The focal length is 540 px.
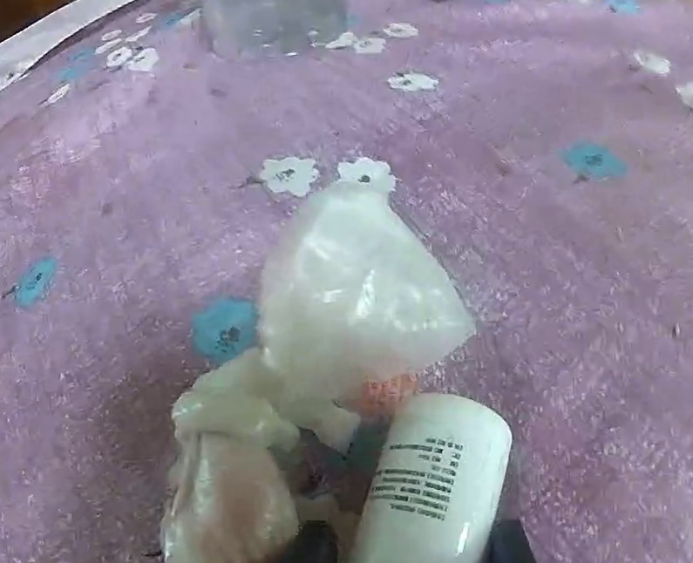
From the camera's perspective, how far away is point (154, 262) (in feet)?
0.616

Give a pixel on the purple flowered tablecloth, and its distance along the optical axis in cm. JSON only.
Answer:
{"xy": [636, 425], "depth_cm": 12.8}

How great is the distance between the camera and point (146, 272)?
185mm

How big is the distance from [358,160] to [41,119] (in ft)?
0.717

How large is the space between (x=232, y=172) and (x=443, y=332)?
12.9cm

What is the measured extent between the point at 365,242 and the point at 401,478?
2.04 inches

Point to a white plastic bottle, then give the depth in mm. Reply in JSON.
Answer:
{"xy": [427, 521], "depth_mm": 98}

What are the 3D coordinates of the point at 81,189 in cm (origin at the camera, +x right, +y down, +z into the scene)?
(-12.2, -4.8, 22.6)

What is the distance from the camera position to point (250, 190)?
20.5 centimetres

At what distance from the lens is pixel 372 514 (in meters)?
0.104

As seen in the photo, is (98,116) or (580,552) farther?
(98,116)

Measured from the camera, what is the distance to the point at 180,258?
0.187 metres

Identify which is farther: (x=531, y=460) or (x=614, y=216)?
(x=614, y=216)

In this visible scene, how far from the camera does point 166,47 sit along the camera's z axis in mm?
306

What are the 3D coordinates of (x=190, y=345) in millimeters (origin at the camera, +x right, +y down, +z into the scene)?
(-49, 18, 163)

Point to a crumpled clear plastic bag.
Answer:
(331, 313)

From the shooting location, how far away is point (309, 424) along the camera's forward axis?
0.118m

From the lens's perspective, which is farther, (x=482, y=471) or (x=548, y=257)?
(x=548, y=257)

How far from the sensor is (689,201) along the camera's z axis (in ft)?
0.597

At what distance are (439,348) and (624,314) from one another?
0.241 feet
